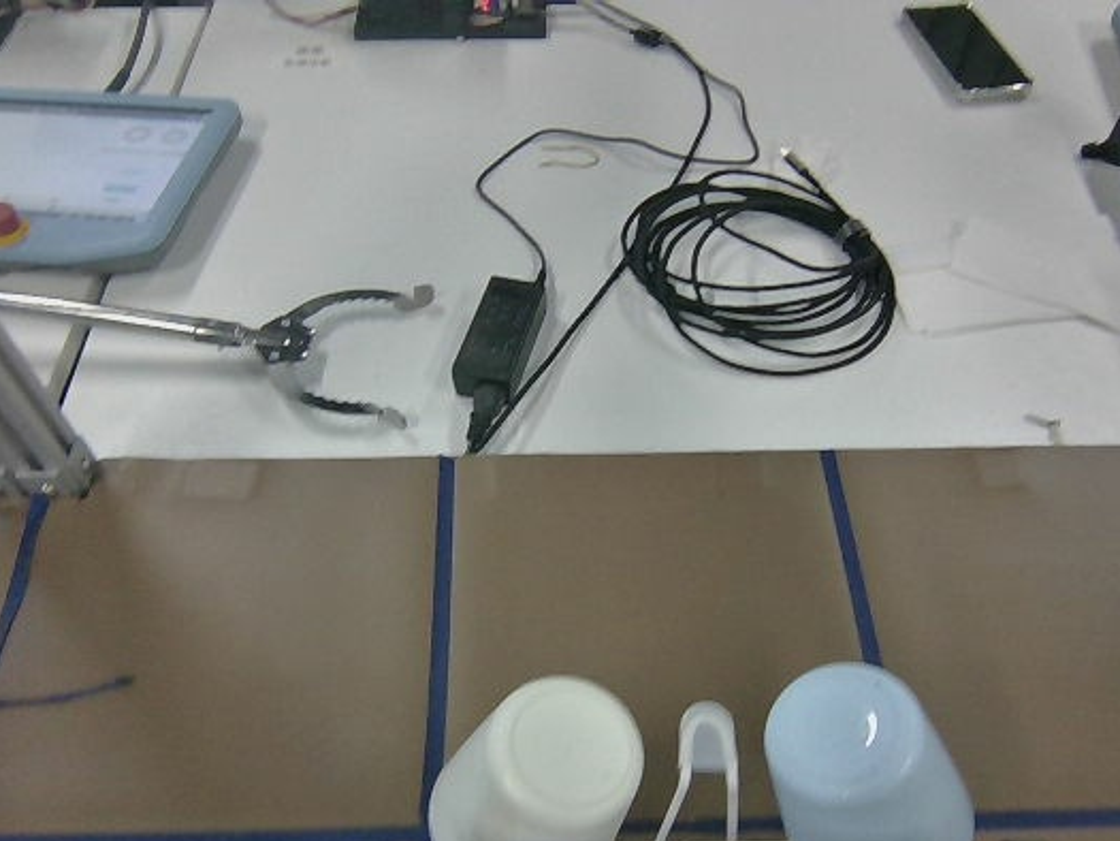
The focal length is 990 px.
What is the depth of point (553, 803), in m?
0.338
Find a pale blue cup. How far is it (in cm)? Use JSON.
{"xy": [873, 799], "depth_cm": 35.5}
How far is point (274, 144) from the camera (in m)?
0.913
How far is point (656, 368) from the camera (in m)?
0.761
